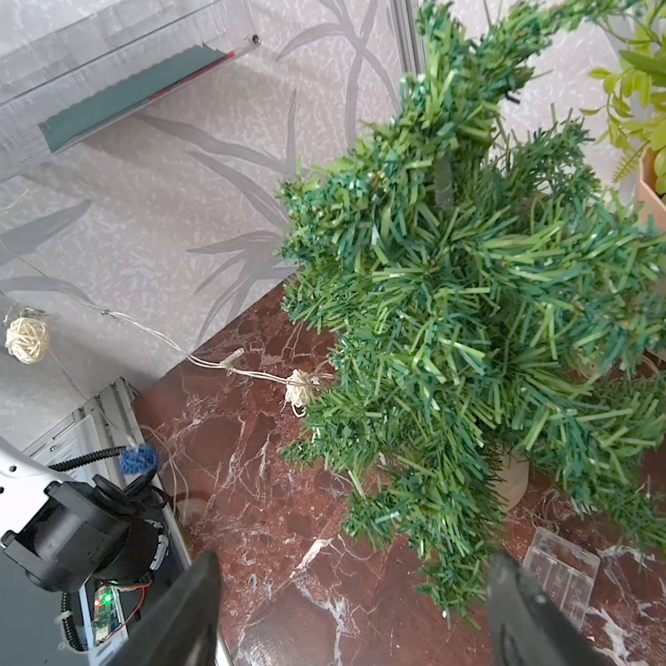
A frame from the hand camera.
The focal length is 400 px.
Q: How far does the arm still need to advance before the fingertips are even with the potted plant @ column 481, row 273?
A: Approximately 119 mm.
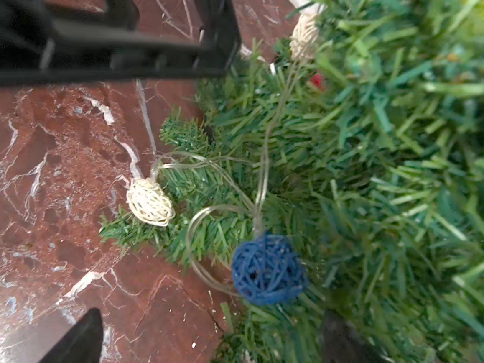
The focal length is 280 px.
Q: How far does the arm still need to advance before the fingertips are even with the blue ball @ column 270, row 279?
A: Approximately 21 mm.
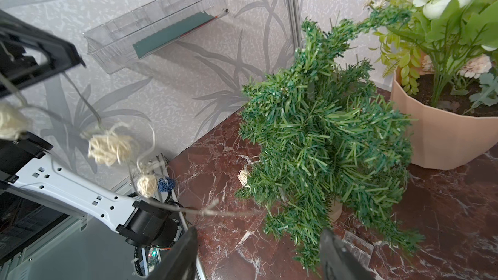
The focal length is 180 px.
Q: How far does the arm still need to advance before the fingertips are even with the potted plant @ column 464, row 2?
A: Approximately 244 mm.
